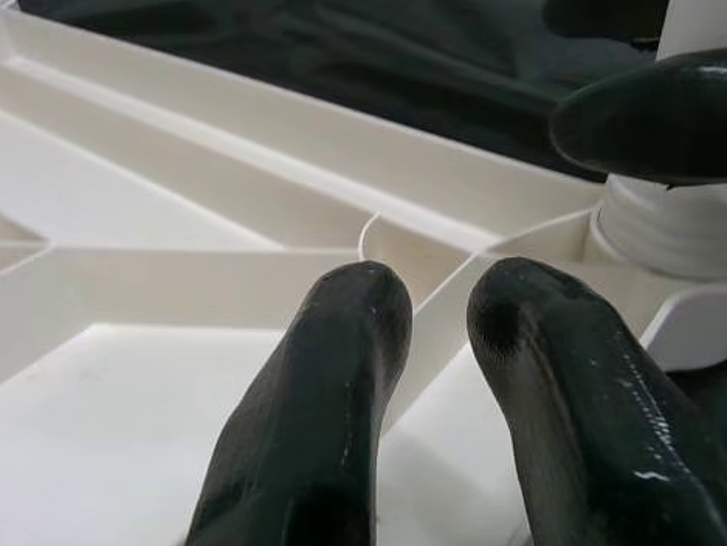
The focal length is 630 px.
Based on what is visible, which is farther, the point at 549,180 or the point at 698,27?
the point at 549,180

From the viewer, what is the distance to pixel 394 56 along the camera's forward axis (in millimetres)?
374

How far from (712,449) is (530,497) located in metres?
0.024

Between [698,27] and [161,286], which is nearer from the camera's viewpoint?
[698,27]

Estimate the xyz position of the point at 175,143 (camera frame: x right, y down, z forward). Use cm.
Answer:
(-8.1, -5.7, 27.5)

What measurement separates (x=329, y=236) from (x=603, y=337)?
166mm

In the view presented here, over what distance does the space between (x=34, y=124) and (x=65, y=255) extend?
0.168 meters

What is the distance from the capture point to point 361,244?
20.8 centimetres

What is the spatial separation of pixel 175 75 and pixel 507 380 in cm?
28.8

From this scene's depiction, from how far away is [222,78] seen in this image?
30.4cm

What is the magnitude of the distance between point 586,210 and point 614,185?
0.119 ft

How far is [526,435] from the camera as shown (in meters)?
0.078

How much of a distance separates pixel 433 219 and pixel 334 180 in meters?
0.052

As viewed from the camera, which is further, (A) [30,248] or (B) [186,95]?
(B) [186,95]

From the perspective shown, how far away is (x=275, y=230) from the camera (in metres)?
0.246

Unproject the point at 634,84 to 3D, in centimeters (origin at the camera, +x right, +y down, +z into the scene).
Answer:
(5.9, -4.1, 13.2)

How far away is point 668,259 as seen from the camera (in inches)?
6.68

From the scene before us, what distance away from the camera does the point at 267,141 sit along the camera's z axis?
0.959 feet

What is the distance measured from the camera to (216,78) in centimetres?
30.7

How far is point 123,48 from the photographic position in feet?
1.128

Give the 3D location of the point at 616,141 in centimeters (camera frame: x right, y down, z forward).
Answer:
(5.6, -2.9, 13.7)

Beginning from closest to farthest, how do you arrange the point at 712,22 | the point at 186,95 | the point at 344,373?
the point at 344,373
the point at 712,22
the point at 186,95

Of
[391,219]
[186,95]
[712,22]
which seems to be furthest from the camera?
[186,95]
